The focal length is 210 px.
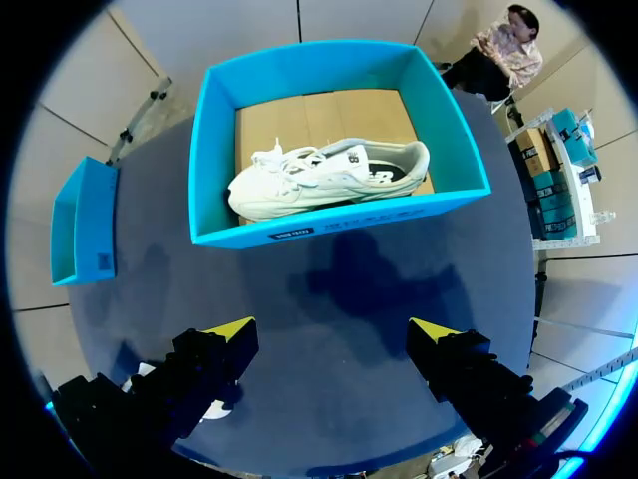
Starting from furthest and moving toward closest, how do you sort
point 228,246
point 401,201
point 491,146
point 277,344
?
1. point 491,146
2. point 277,344
3. point 228,246
4. point 401,201

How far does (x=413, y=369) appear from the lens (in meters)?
0.332

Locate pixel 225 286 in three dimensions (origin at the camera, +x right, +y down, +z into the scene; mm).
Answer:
(-187, 72, 327)

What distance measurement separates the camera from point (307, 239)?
1.110 feet

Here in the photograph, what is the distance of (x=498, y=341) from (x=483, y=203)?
1.075ft

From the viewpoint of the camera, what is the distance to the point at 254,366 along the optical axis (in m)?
0.321

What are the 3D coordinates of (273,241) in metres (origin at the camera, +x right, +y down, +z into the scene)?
(-0.094, -0.005, 0.323)

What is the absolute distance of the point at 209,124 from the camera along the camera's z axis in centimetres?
23.3

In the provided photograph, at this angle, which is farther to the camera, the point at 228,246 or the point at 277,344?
the point at 277,344

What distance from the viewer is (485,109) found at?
381 millimetres

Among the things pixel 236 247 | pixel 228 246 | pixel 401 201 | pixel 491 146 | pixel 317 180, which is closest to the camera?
pixel 401 201

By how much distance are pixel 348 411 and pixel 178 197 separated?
54.9 cm

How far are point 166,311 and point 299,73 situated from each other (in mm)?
533

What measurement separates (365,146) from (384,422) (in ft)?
1.716

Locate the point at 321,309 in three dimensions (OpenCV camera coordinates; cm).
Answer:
(-1.9, 10.6, 33.3)

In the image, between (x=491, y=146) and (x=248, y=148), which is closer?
(x=248, y=148)

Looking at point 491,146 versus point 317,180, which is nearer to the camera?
point 317,180

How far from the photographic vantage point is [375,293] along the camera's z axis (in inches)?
13.31

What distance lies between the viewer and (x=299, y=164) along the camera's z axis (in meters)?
0.253

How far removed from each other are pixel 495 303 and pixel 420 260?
0.231 meters

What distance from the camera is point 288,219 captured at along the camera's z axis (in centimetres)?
19.8

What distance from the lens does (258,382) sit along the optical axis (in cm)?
31.9

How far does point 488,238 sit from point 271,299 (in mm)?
445
